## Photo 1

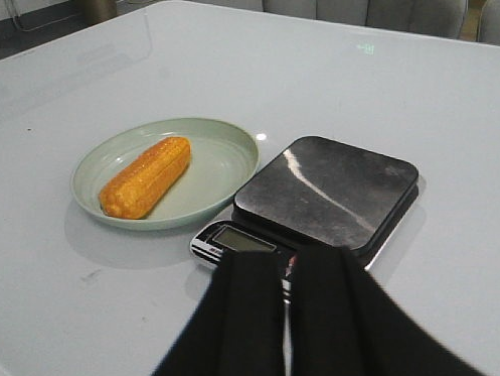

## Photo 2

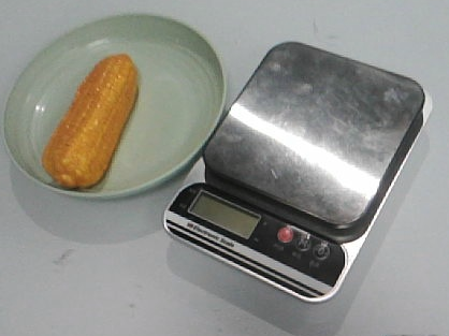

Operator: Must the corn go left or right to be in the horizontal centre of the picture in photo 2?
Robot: right
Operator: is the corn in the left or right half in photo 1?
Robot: left
